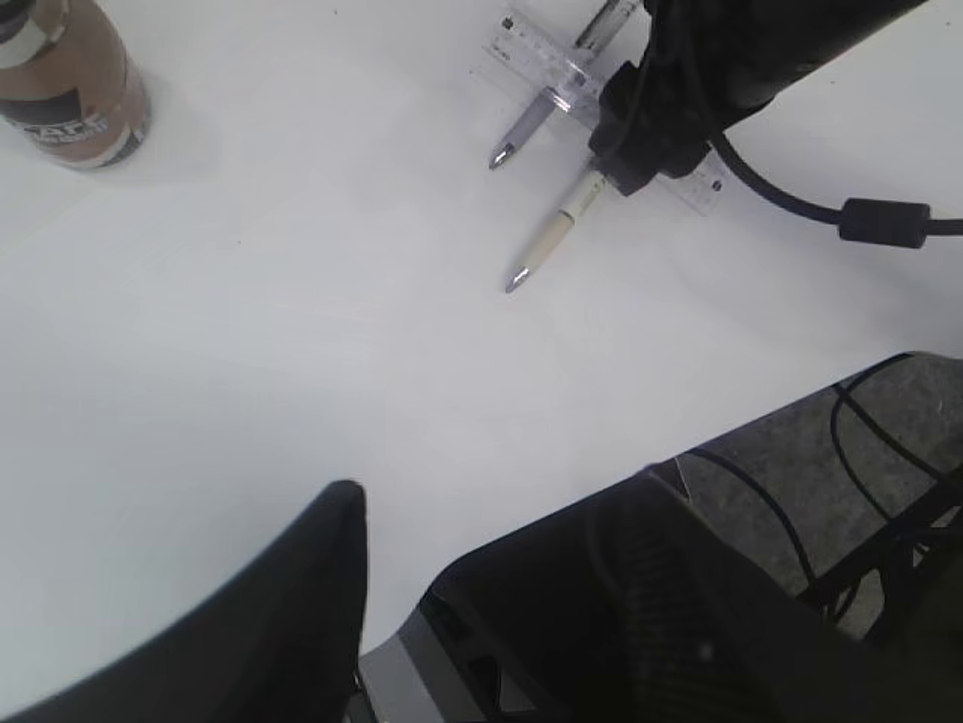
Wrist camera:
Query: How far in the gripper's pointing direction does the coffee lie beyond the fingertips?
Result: 19.5 cm
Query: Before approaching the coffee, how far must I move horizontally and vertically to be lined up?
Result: left: 15.9 cm, up: 6.0 cm
